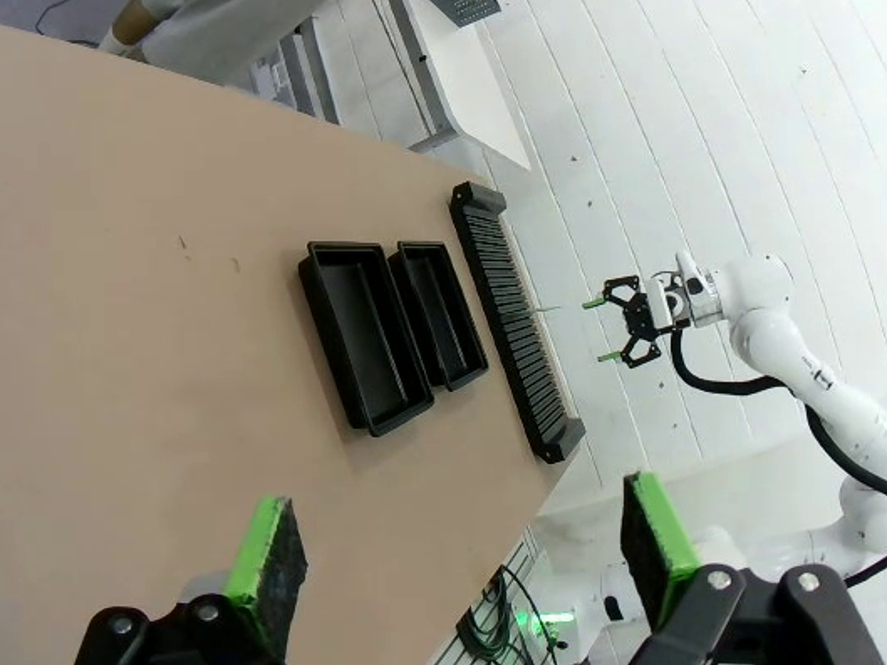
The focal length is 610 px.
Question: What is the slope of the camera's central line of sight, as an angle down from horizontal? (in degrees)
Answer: 24

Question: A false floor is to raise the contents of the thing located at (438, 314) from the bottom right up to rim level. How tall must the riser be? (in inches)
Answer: 1

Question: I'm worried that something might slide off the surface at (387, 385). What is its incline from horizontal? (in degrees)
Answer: 2

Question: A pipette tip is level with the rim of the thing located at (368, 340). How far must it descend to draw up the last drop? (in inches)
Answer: 1

